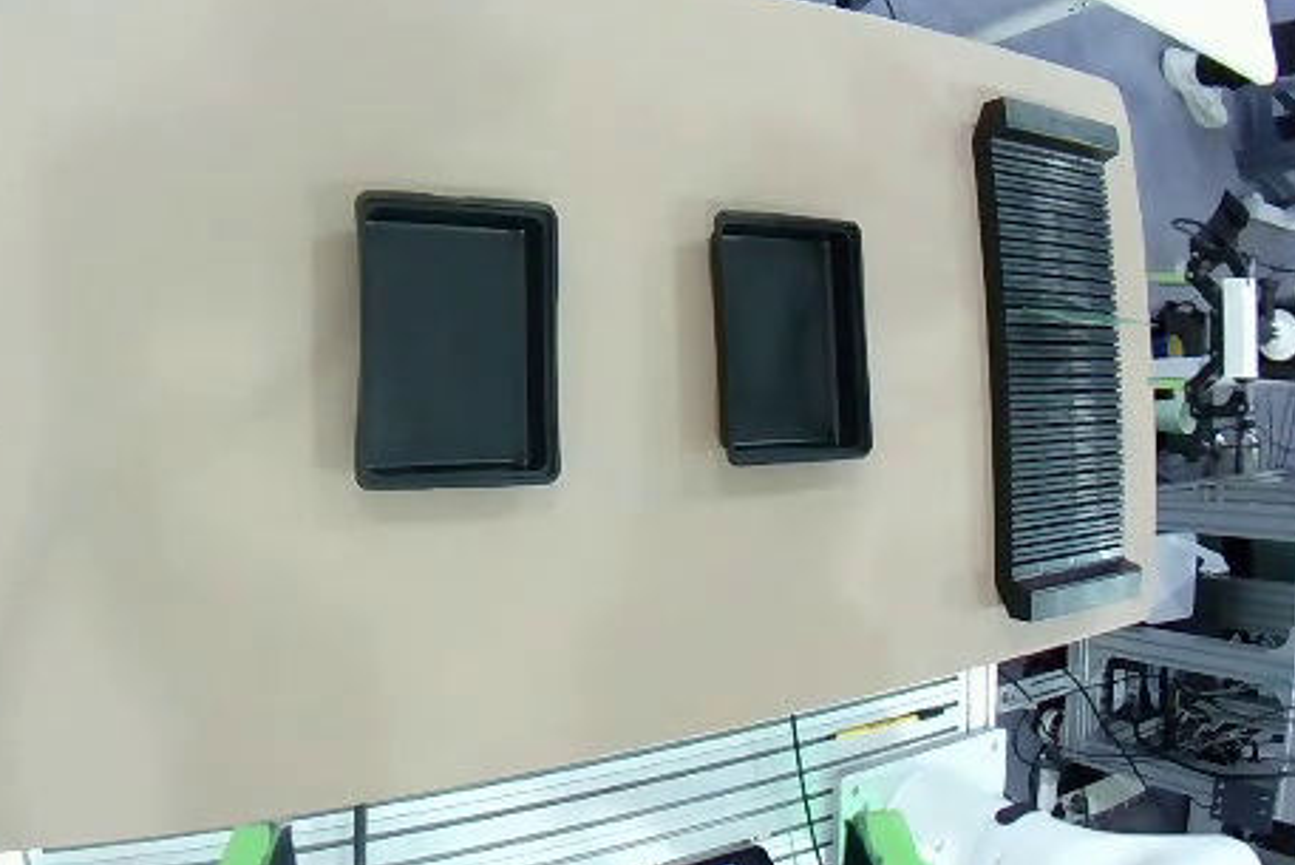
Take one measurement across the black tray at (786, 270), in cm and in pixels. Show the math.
Physical size ≈ 18.9 cm
Edge pixels: (784, 216), (797, 459)
Size in pixels = √((797 − 784)² + (459 − 216)²) = 243 px
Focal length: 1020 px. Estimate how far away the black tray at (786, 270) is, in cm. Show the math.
Distance = focal length × physical size ÷ size in pixels = 1020 × 18.9 ÷ 243 = 79.3 cm
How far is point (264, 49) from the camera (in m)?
0.61
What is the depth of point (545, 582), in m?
0.72
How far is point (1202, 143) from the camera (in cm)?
251.8
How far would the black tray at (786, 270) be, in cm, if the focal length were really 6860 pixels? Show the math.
Distance = focal length × physical size ÷ size in pixels = 6860 × 18.9 ÷ 243 = 533.6 cm
